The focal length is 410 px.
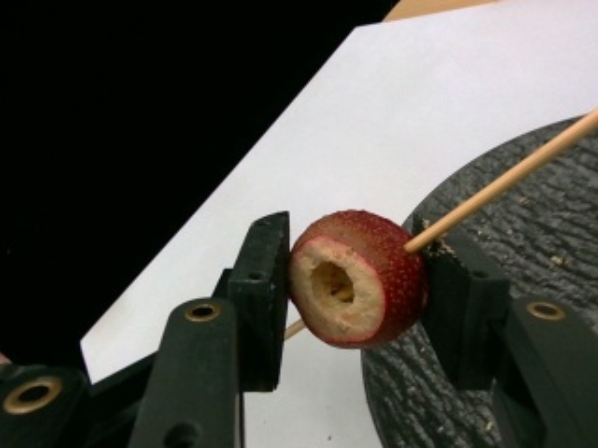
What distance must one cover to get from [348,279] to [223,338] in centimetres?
3.8

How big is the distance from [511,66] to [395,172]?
0.12 meters

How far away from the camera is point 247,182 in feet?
1.51

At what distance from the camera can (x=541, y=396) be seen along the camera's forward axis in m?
0.05

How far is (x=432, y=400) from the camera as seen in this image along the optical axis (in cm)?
17.4

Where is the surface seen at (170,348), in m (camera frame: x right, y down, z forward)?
(-0.019, 0.019, 0.063)

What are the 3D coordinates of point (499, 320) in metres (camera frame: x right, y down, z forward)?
(0.037, 0.018, 0.072)

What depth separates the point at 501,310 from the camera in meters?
0.07

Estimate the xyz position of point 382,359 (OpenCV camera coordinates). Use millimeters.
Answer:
(41, 66, 195)

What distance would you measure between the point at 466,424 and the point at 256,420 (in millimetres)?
135

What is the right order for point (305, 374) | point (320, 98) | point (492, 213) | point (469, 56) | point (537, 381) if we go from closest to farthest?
point (537, 381)
point (492, 213)
point (305, 374)
point (469, 56)
point (320, 98)

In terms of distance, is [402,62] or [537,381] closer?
[537,381]

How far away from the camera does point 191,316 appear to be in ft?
0.23

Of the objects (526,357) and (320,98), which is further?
(320,98)

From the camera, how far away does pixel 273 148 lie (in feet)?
1.54

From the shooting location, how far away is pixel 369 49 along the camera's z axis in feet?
1.56

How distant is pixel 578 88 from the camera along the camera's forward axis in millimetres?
241

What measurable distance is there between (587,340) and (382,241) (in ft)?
0.14

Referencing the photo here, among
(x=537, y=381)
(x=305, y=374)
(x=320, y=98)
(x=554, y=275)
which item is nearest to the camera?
(x=537, y=381)

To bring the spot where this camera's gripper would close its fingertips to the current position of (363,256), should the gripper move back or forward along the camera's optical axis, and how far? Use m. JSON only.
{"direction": "back", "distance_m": 0.026}

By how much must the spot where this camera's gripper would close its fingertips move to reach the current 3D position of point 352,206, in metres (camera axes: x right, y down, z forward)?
(0.026, -0.020, 0.204)

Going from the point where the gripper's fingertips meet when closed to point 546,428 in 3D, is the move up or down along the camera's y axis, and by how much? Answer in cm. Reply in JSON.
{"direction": "down", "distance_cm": 2.0}

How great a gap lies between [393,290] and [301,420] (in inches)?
6.93

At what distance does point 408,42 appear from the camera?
423mm

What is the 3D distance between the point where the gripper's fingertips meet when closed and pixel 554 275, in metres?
0.12

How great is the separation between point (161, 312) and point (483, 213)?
12.47 inches

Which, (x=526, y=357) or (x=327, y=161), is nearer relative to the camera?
(x=526, y=357)
